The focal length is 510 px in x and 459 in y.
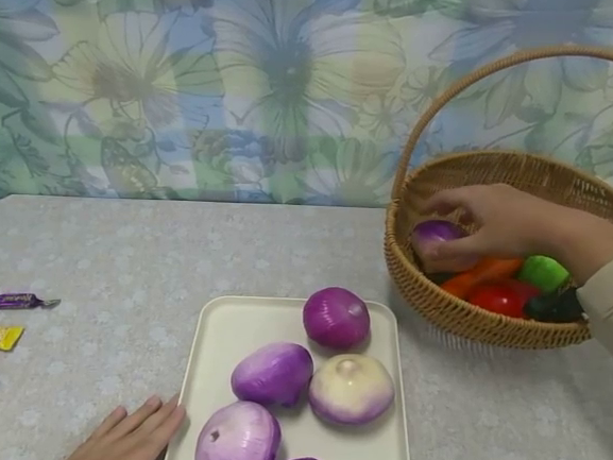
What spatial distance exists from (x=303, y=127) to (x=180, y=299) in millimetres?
273

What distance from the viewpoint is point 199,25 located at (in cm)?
55.4

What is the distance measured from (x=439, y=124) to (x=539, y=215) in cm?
22.6

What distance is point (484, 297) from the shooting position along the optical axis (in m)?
0.526

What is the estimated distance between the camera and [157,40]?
557 millimetres

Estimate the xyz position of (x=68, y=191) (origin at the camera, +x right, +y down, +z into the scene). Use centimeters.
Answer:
(-33.1, -5.9, 71.4)

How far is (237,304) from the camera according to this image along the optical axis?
0.557m

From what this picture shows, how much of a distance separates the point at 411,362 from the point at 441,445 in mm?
98

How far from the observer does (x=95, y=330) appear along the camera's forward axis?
1.791 ft

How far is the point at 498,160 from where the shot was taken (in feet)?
2.045

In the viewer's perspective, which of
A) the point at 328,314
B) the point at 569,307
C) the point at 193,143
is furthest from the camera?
the point at 193,143

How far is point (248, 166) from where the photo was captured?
698 millimetres

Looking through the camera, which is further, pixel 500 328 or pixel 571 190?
pixel 571 190

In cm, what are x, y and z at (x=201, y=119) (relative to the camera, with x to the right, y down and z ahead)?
(-12.8, -15.0, 64.2)

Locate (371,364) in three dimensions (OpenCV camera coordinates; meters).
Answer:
(0.059, 0.135, 0.449)

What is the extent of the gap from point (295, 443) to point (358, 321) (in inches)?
5.57

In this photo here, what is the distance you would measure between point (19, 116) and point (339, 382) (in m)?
0.507

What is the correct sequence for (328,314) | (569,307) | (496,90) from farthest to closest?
1. (496,90)
2. (328,314)
3. (569,307)

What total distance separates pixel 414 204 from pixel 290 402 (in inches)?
11.40

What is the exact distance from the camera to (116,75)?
572mm

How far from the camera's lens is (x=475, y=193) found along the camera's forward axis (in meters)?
0.493

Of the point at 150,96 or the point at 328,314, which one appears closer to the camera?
the point at 328,314

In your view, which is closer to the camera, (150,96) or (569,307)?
(569,307)
